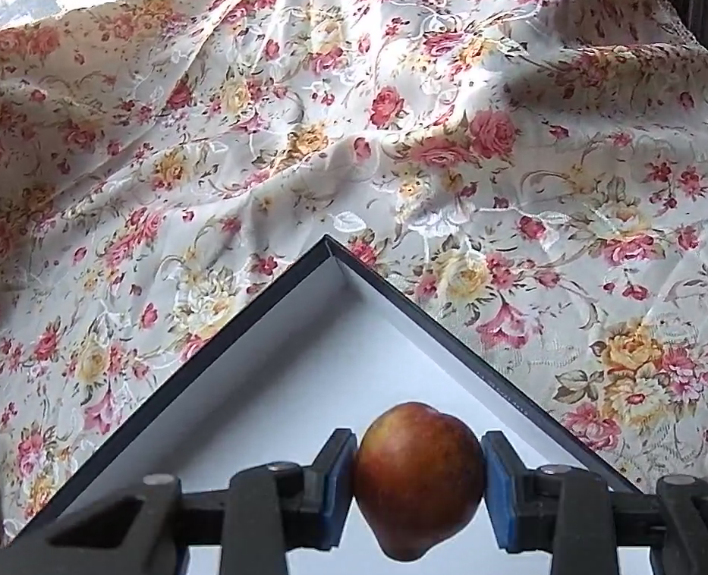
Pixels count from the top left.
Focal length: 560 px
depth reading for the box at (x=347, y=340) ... 26.8 centimetres
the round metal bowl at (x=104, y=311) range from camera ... No round metal bowl visible
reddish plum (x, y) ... (x=417, y=480)
